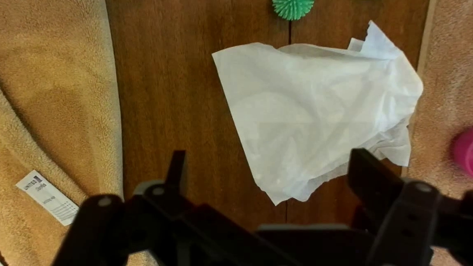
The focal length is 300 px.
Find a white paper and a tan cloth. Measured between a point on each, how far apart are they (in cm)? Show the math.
White paper: at (323, 100), depth ≈ 32.6 cm
Tan cloth: at (34, 104), depth ≈ 33.7 cm
Gap across the image ≈ 31.8 cm
Depth gap = 33.7 - 32.6 = 1.1 cm
Straight-line distance = √(gap across the image² + depth gap²) = √(31.8² + 1.1²) = 31.8 cm
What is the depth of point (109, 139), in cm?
33.7
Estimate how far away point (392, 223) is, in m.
0.091
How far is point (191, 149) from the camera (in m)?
0.360
